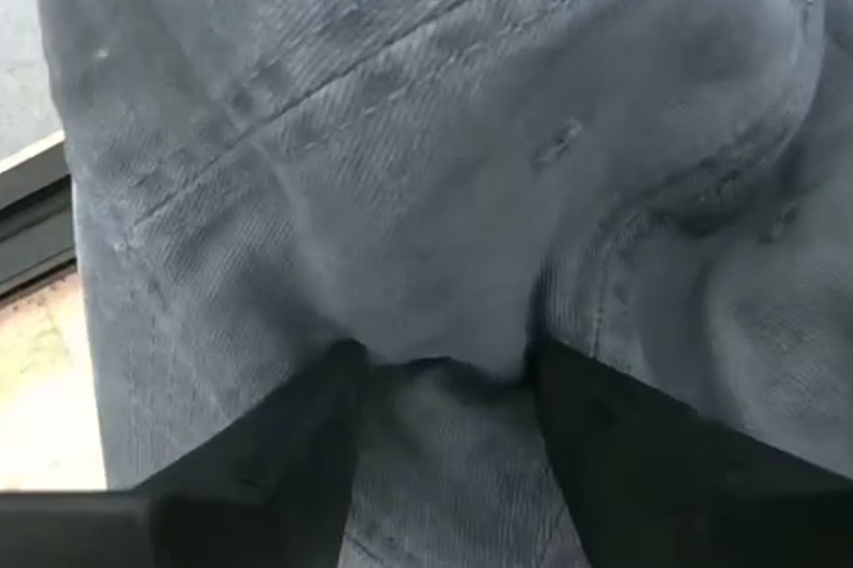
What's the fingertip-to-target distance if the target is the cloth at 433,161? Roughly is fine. 4cm
